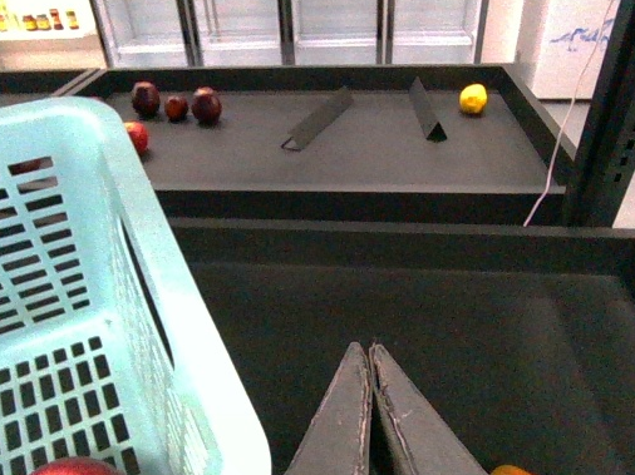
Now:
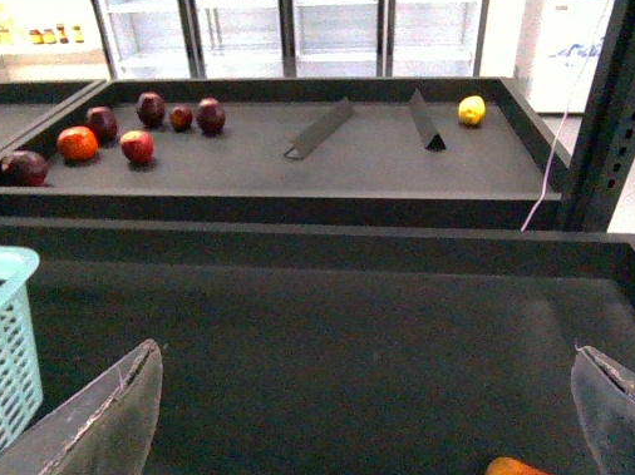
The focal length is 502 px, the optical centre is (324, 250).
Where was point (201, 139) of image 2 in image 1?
[197, 130]
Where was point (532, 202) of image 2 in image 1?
[536, 196]
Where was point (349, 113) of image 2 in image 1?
[348, 102]
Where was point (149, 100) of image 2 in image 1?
[144, 90]
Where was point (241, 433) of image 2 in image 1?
hidden
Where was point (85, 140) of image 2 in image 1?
hidden
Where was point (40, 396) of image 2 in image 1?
hidden
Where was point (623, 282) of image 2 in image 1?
[628, 279]
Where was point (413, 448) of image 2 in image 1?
hidden
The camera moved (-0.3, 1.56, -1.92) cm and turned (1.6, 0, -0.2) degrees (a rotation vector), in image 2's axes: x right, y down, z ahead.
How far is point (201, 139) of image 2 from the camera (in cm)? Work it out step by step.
In image 1: (197, 130)
Lens distortion: small
With the camera's turn undone = (197, 130) rotated by (-1.6, 0, 0.2) degrees = (198, 144)
Disparity in y = 144 − 139 = 5 px, too small to triangulate
Estimated depth ≈ 129.0 cm
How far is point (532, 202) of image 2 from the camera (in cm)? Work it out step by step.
In image 1: (536, 196)
Lens distortion: small
With the camera's turn undone = (536, 196) rotated by (-1.6, 0, 0.2) degrees = (536, 211)
Disparity in y = 211 − 202 = 9 px, too small to triangulate
Estimated depth ≈ 84.6 cm
